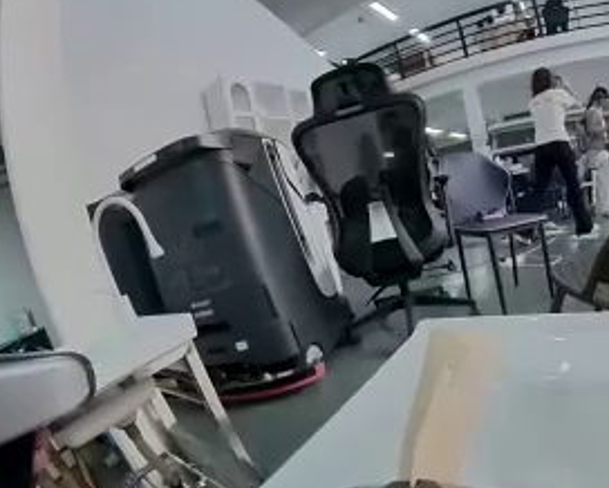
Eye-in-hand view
From this vantage point, how far off is pixel column 576, row 245?
A) 2.10 meters
B) 3.58 meters

A) 2.10 meters

Figure out whether pixel column 294, row 332 or pixel column 225, row 52 is nearer the camera.
A) pixel column 225, row 52
B) pixel column 294, row 332

B) pixel column 294, row 332

So how far away from us is pixel column 287, row 274 in this picture?
A) 0.67 meters
B) 0.33 meters
C) 0.16 meters
D) 1.38 meters

D) 1.38 meters

Camera distance of pixel column 314, row 343?
A) 2.14 meters
B) 3.36 meters
C) 5.28 meters
D) 1.37 meters

D) 1.37 meters

how far pixel column 363, row 359 from pixel column 287, row 274
A) 0.76 meters
B) 1.98 meters
C) 1.23 meters
D) 0.47 meters

D) 0.47 meters

Give me the depth of pixel column 363, row 359.
A) 0.13 meters
B) 0.63 meters
C) 0.29 meters
D) 1.37 meters

D) 1.37 meters

